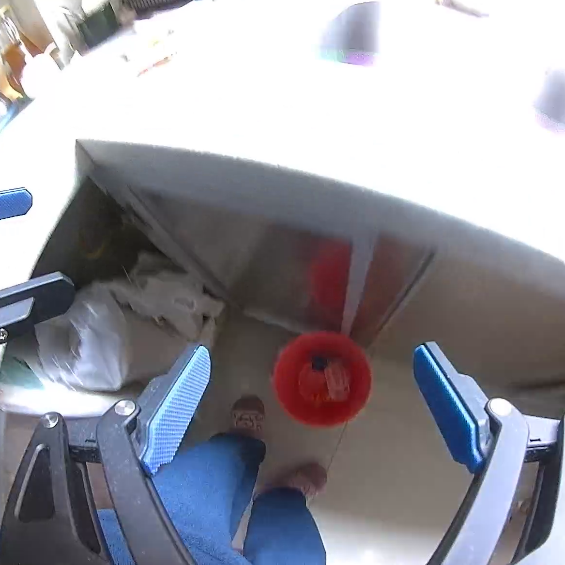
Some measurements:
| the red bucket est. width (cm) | 20.3 |
